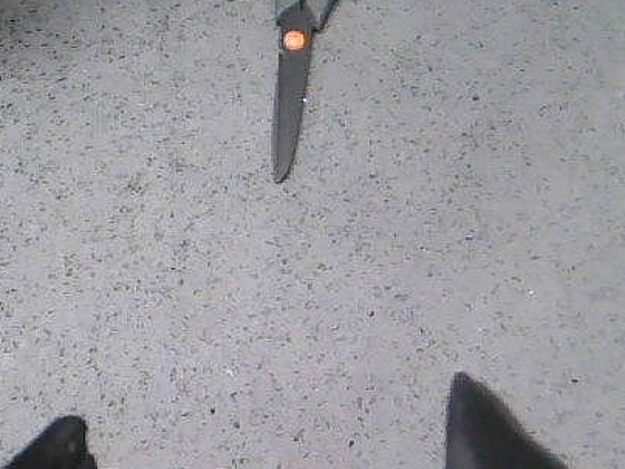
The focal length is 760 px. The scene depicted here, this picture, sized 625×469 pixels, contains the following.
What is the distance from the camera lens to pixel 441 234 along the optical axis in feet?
1.079

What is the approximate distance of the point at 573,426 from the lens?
0.951ft

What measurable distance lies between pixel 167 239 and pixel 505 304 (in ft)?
0.458

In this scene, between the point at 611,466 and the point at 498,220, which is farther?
the point at 498,220

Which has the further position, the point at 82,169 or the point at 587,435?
the point at 82,169

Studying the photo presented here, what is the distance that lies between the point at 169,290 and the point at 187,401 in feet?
0.153

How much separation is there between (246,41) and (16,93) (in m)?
0.112

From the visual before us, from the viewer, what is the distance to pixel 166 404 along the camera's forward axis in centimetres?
27.2

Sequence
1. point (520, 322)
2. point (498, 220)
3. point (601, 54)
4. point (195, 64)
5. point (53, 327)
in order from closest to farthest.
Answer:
point (53, 327), point (520, 322), point (498, 220), point (195, 64), point (601, 54)

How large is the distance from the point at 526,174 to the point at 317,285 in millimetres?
115

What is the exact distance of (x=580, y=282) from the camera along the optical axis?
12.80 inches

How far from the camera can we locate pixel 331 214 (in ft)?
1.072

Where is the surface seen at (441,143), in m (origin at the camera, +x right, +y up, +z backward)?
(0.059, 0.042, -0.356)

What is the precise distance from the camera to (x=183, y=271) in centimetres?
30.2

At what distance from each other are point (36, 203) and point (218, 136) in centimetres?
8.5

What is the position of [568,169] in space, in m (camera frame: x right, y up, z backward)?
(0.116, 0.029, -0.357)

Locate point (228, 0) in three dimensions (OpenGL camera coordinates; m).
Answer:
(-0.043, 0.118, -0.389)

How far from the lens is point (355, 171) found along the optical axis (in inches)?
13.43

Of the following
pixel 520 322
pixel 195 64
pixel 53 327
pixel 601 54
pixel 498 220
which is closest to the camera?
pixel 53 327

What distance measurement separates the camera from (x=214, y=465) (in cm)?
26.3

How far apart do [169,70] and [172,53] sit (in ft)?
0.037

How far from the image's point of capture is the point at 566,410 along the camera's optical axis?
29.3 cm

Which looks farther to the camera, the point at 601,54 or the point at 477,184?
the point at 601,54
